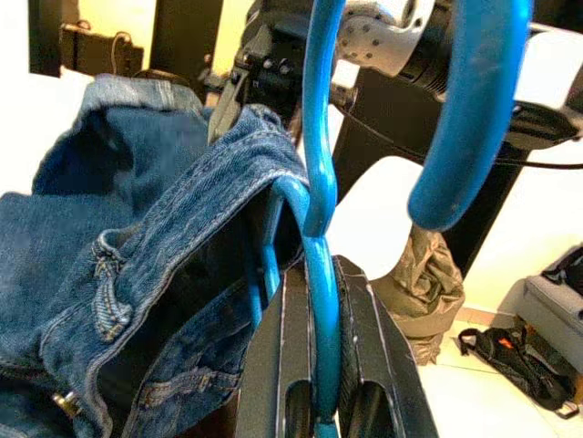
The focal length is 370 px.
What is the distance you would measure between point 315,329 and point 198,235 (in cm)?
6.6

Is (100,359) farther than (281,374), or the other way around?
(100,359)

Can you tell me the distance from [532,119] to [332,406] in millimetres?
313

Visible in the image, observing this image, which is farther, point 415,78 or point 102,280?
point 415,78

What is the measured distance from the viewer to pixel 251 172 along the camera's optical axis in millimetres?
123

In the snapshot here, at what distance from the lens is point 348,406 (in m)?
0.070

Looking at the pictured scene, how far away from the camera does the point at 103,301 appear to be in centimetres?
14.9

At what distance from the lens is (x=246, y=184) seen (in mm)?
122

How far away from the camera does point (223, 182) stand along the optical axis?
128 mm

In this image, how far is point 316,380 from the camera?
0.075 meters

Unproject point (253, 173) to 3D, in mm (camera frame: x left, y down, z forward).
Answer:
(13, -15, 122)

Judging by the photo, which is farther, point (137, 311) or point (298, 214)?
point (137, 311)

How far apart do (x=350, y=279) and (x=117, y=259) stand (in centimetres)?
11.2

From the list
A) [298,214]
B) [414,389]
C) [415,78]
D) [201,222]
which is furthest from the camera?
[415,78]

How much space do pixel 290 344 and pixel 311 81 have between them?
55 millimetres

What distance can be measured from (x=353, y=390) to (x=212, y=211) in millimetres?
79

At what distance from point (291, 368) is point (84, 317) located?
0.413 ft

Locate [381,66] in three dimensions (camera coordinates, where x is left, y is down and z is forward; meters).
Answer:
(-0.069, -0.121, 0.295)

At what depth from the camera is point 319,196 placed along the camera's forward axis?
0.080 m

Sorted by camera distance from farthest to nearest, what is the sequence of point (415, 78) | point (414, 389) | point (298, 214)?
point (415, 78), point (298, 214), point (414, 389)

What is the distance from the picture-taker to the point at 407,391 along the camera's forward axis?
0.209ft

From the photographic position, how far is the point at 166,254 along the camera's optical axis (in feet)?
0.446

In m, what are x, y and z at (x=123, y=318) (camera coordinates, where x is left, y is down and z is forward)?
(0.064, 0.037, 0.140)
